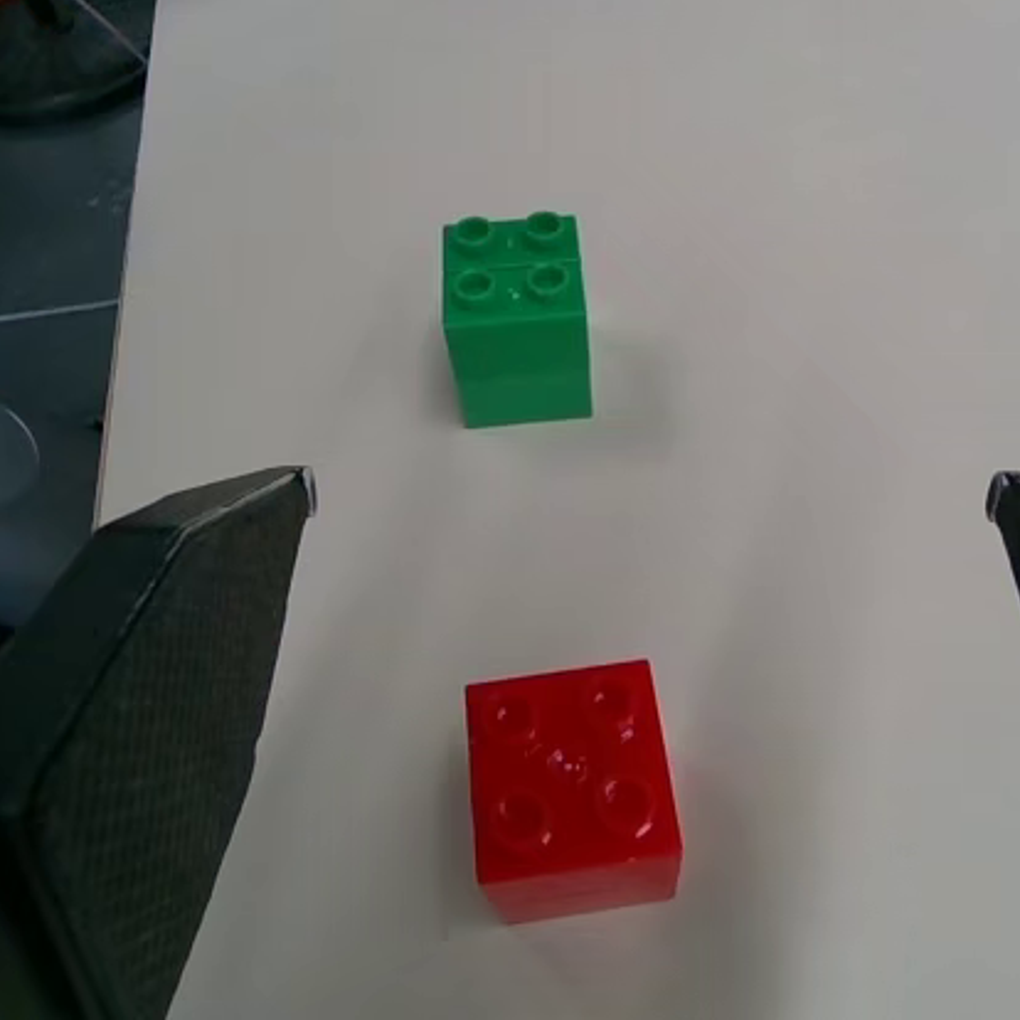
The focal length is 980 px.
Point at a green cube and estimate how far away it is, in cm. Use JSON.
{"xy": [516, 323], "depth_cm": 19.7}
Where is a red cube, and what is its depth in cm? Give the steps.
Pixel: (570, 774)
Edge pixels: (472, 807), (669, 775)
Apparent span = sqrt((669 - 472)**2 + (807 - 775)**2) = 200 px
Physical span ~ 2.9 cm
Depth = focal length * physical span / apparent span = 980 * 2.9 / 200 = 14.2 cm
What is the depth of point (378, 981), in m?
0.16
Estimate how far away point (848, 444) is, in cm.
21.5
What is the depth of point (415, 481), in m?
0.22
